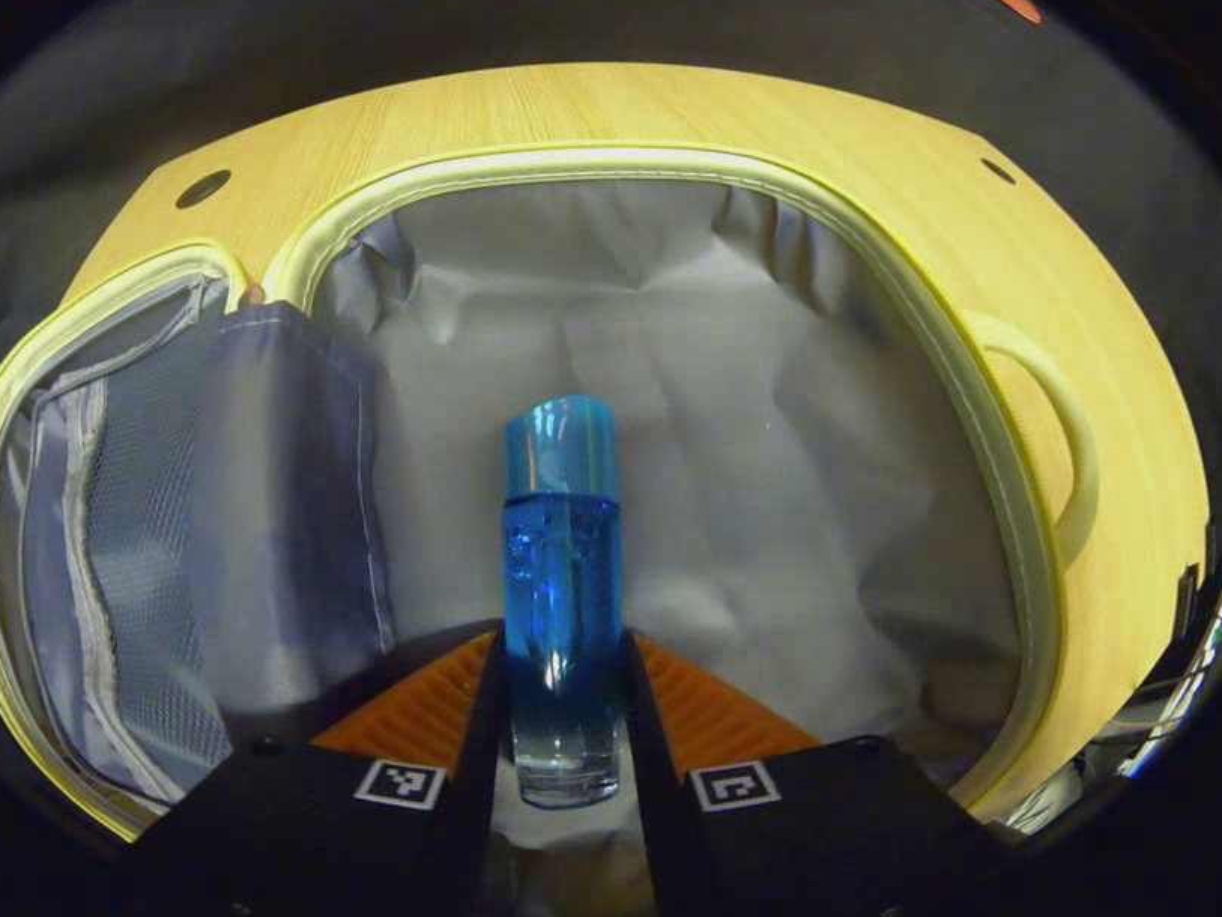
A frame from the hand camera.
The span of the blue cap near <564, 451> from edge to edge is 3.3 cm.
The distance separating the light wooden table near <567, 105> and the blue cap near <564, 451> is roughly 35.9 cm.
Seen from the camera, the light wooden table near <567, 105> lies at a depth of 30.8 cm.
